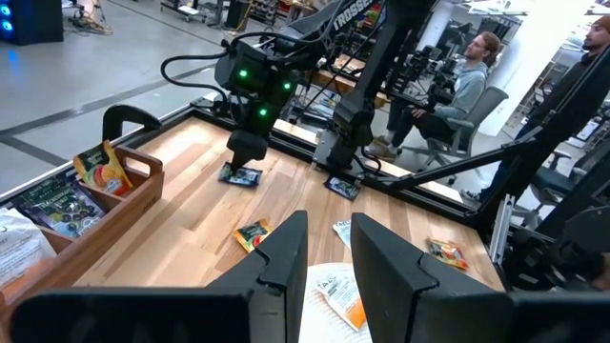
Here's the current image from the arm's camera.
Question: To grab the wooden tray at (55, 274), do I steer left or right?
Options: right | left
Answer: left

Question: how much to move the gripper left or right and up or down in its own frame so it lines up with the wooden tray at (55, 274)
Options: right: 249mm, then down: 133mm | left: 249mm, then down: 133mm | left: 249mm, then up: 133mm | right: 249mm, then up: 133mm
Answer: left: 249mm, then down: 133mm

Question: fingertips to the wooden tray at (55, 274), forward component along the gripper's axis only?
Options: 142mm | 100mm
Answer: 142mm

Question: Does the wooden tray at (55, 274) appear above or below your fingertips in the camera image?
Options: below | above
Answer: below

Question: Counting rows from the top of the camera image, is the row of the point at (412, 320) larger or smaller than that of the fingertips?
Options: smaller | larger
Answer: larger

